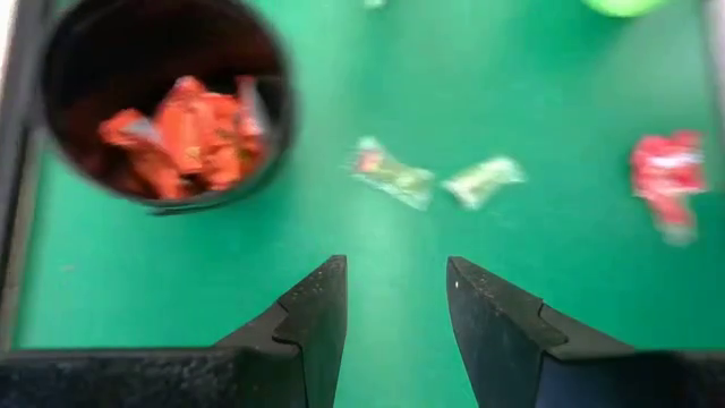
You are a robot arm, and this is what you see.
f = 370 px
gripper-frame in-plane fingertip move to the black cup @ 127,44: 178 millimetres to the left, 76 millimetres up.
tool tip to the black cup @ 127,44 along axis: 180 millimetres.
